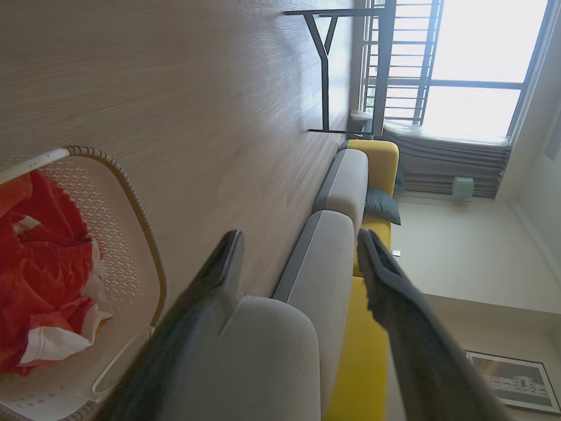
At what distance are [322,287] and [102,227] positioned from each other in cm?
109.0

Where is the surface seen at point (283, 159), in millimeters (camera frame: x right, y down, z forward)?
(12, -251, 1389)

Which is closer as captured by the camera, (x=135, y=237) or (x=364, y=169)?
(x=135, y=237)

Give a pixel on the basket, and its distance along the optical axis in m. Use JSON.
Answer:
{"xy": [123, 257], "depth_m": 0.462}

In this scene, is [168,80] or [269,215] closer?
[168,80]

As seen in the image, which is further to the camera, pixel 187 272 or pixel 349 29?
pixel 349 29

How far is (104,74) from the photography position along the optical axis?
501 millimetres

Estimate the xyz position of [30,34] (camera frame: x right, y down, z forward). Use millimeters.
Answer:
(-337, -237, 391)

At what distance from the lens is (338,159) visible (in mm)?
2580

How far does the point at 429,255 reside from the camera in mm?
2637

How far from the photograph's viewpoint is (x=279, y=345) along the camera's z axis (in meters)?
0.711

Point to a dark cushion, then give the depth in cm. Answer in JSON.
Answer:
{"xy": [381, 204], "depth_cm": 268.7}

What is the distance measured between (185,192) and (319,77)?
1.495m

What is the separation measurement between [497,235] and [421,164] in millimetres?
1182

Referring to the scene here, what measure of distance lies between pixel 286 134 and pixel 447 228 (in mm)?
2458

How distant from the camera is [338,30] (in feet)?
7.037

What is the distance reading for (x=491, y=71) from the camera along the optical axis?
9.344ft

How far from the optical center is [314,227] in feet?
5.801

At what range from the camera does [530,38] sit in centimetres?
258.0
